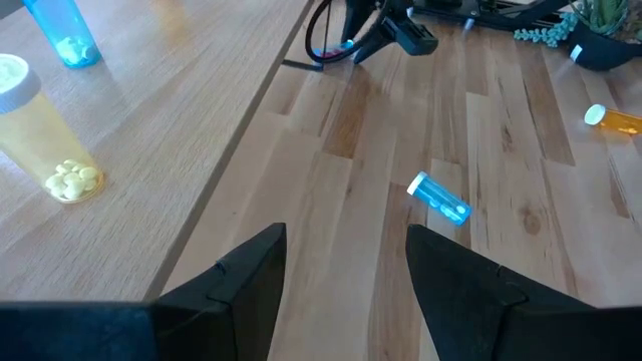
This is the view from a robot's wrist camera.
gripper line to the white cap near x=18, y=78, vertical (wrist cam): up: 5.1 centimetres
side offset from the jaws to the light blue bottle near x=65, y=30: left: 16.2 centimetres
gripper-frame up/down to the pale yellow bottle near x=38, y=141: up: 2.9 centimetres
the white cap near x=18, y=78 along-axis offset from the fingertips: 1.5 centimetres
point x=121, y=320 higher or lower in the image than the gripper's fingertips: lower
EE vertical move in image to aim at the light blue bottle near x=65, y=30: up
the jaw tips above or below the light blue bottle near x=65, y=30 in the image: below
